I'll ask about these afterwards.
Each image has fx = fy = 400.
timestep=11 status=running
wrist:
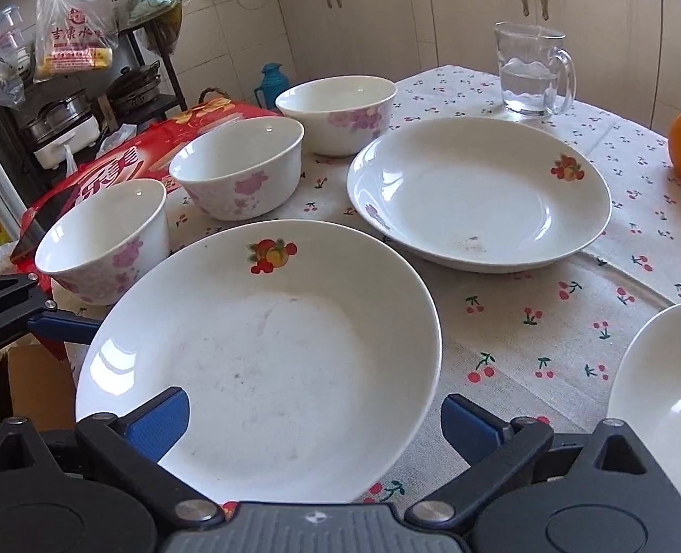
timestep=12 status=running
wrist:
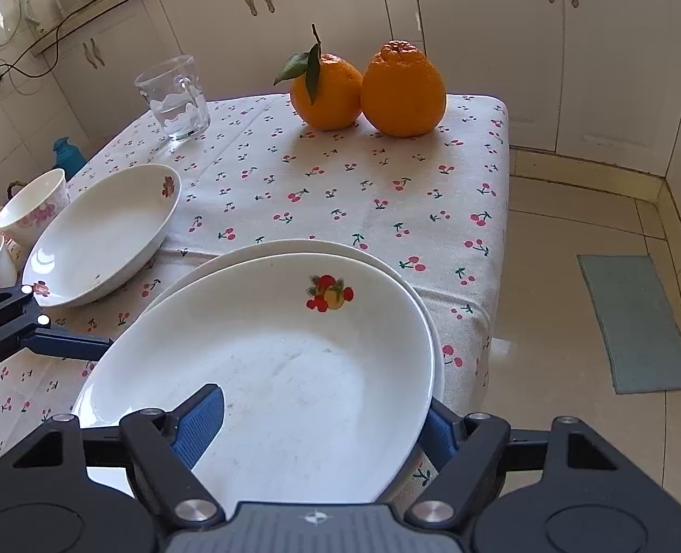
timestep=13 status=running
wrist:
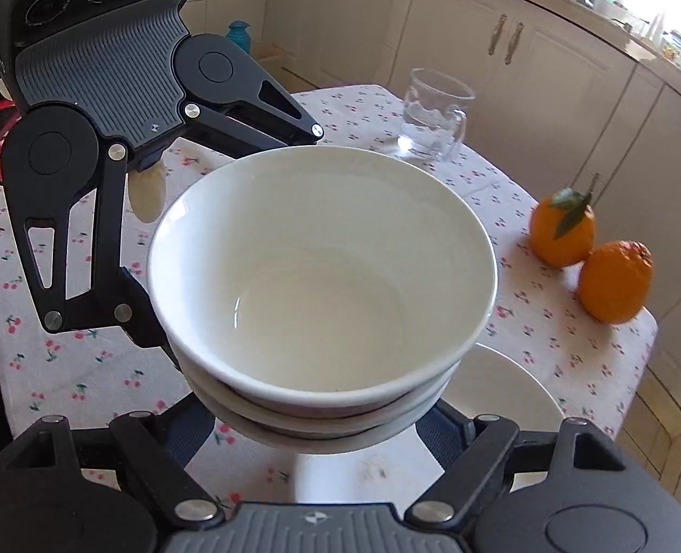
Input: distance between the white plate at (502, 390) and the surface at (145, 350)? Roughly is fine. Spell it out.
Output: Two hundred forty millimetres
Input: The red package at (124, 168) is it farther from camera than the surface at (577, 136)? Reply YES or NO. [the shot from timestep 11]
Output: YES
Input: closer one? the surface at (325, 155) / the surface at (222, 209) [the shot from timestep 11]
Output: The surface at (222, 209)
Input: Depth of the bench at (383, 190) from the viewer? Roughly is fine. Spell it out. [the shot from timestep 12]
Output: Three hundred nineteen millimetres
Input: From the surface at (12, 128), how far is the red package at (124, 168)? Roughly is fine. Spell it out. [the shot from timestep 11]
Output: Nine hundred seventy-two millimetres
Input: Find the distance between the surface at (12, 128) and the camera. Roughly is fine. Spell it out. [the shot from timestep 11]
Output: Nine hundred sixty-eight millimetres
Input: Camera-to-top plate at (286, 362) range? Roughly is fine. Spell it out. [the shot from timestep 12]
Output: One hundred sixty-nine millimetres
